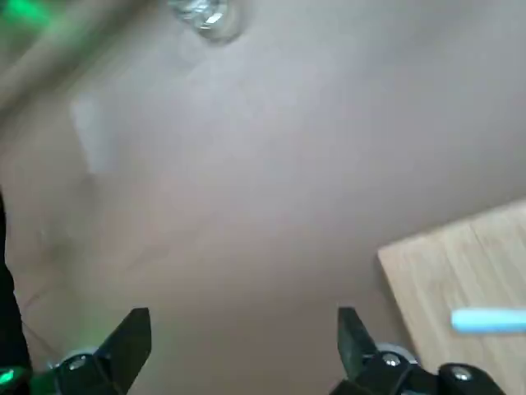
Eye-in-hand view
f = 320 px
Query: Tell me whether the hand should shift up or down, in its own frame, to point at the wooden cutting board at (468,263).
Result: The gripper should go down.
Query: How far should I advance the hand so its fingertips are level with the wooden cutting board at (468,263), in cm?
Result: 19.9 cm in the pointing direction.
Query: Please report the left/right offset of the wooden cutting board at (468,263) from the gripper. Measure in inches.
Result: That's 9.4 in right.
